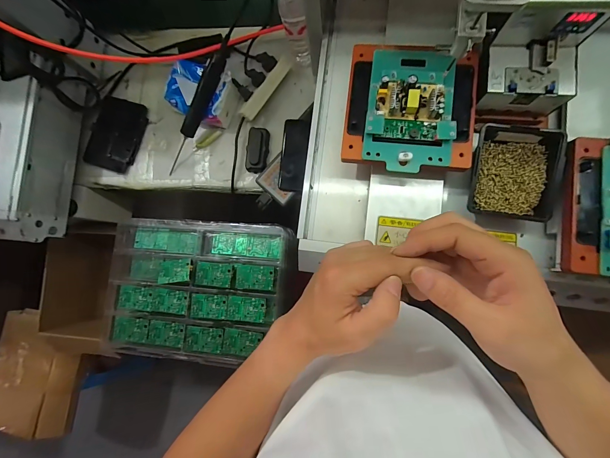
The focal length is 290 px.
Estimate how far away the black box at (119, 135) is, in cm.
74.6
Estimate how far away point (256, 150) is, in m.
0.68
